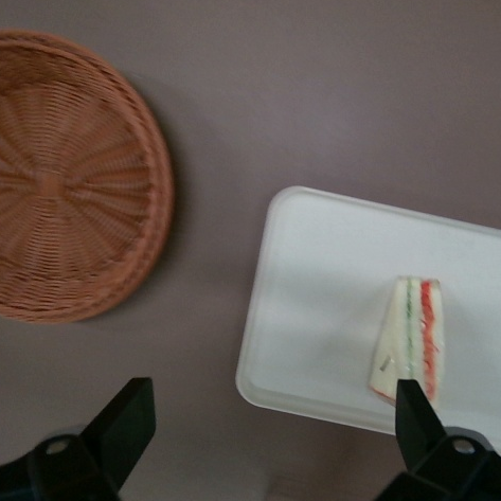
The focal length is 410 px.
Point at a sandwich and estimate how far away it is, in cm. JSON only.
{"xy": [412, 340], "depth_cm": 47.1}
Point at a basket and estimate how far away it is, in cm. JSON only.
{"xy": [52, 173], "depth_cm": 45.1}
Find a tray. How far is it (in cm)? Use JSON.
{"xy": [306, 310], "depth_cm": 48.1}
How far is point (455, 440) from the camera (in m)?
0.105
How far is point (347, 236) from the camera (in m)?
0.466
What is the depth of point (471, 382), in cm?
48.9
